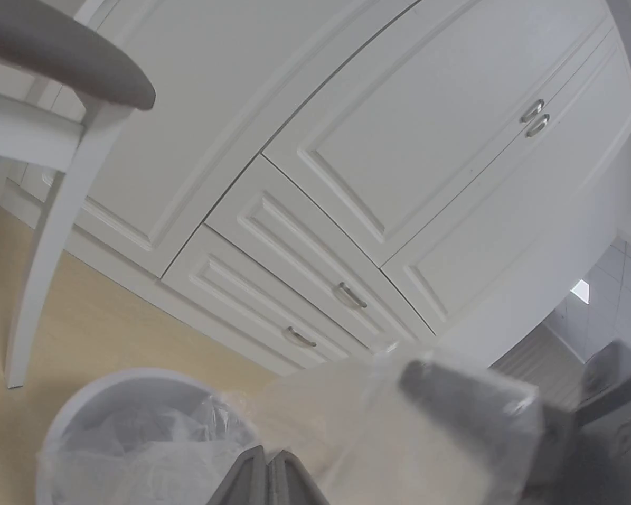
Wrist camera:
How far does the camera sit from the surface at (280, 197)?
I'd estimate 570 mm.
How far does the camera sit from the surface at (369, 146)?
I'd estimate 576 mm.
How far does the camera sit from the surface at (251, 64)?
I'd estimate 457 mm.
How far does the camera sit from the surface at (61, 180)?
I'd estimate 162 mm.
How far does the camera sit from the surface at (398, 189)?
I'd estimate 630 mm.
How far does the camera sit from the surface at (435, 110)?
I'd estimate 572 mm.
